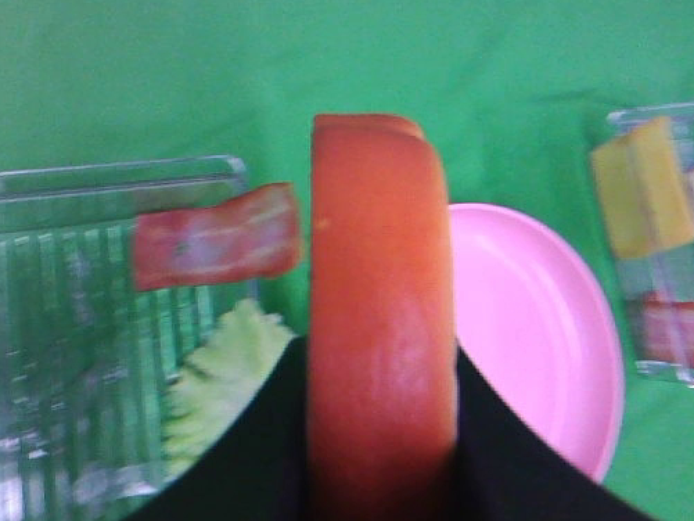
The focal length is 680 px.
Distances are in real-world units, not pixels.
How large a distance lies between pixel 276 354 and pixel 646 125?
29.9cm

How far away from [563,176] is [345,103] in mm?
179

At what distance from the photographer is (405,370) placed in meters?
0.080

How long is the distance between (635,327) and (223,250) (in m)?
0.307

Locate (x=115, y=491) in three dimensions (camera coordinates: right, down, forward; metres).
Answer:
(-0.114, 0.113, 0.356)

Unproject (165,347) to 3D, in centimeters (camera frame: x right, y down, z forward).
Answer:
(-9.7, 4.6, 37.7)

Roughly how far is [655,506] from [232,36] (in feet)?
1.401

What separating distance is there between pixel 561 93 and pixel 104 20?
13.13 inches

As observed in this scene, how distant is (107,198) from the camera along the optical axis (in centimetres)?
37.6

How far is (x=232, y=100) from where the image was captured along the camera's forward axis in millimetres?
417

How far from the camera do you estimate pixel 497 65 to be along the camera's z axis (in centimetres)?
50.2

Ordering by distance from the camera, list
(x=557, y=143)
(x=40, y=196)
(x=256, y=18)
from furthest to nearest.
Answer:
(x=557, y=143), (x=256, y=18), (x=40, y=196)

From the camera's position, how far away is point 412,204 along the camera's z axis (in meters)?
0.086

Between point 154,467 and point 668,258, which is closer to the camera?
point 154,467

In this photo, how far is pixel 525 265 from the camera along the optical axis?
461 millimetres

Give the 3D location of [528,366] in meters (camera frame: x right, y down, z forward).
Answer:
(0.119, 0.069, 0.451)

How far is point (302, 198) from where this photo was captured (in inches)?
16.64

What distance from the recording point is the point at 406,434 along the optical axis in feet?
0.262

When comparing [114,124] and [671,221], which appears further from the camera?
[671,221]

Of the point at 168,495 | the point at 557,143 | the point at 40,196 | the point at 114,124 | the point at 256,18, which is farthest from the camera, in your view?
the point at 557,143

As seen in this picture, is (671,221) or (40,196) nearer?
(40,196)

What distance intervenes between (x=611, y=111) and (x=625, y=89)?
2.9cm

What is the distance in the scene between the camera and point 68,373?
0.357m
